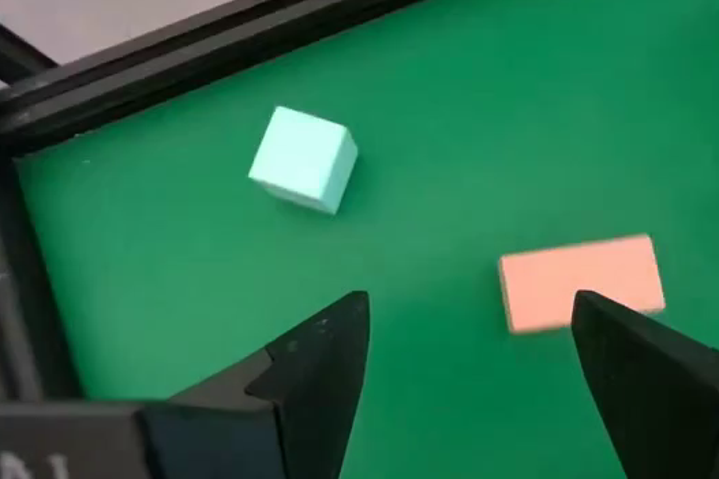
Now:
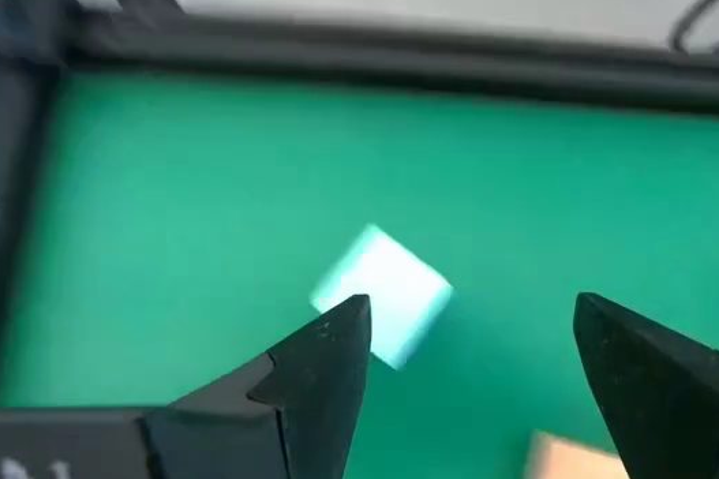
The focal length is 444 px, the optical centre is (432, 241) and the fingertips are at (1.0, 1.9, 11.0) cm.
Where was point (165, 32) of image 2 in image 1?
[64, 90]
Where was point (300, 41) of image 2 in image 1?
[179, 47]
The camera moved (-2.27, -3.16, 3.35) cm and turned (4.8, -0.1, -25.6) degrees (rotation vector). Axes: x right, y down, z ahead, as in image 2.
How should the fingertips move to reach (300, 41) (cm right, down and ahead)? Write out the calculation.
In image 1: (179, 47)
Lens distortion: small
With the camera's turn undone = (179, 47) rotated by (-4.8, 0.1, 25.6) degrees = (286, 4)
Shift in y = 4 - 41 = -37 px
Pixels from centre = 4 - 241 = -237 px
Depth = (focal length × move down - pixels from centre × move ahead) / shift = (444 × (-3.16) - (-237) × 3.35) / (-37) = (-1403.04 - (-793.95)) / (-37) = -609.09 / (-37) = 16.5 cm
Right of the camera = (x - centre x) × depth / focal length = (300 - 432) × 16.5 / 444 = -4.9 cm
Down from the camera = (y - centre y) × depth / focal length = (41 - 241) × 16.5 / 444 = -7.4 cm
From the fingertips = (right, down, depth) - fingertips = (-4.9, -7.4, 16.5) - (1.0, 1.9, 11.0) = (-5.9, -9.3, 5.5) cm
Between the fingers? no
